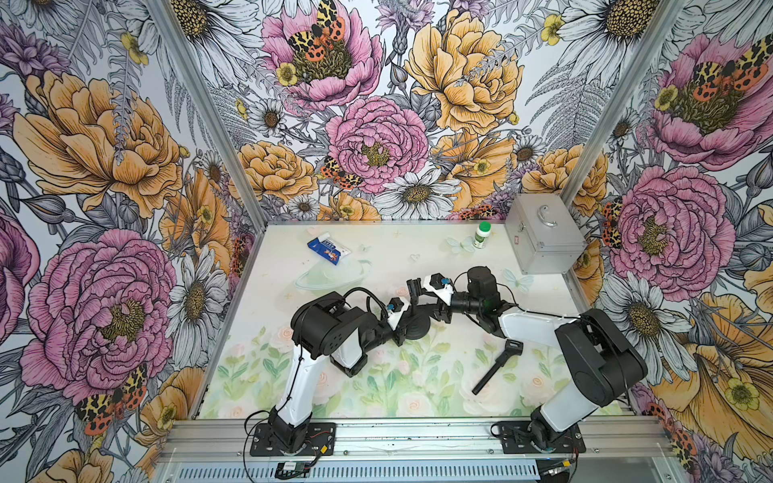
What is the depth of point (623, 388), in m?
0.463
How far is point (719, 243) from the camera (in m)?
0.633
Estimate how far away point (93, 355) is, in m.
0.574
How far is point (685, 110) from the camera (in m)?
0.705
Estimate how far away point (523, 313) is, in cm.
63.6
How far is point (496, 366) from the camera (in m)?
0.860
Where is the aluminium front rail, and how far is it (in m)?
(199, 437), 0.787 m
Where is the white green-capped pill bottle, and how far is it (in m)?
(483, 231), 1.096 m
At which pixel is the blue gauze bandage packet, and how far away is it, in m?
(333, 252), 1.097 m
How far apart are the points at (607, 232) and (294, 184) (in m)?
1.075
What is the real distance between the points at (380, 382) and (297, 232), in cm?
67.7
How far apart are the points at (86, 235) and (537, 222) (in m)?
1.142
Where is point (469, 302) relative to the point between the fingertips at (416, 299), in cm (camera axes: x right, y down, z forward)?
13.0, -0.6, -8.0
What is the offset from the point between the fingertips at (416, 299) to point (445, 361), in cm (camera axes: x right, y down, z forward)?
8.5, 18.3, 2.2
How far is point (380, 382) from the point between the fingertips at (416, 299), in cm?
24.8
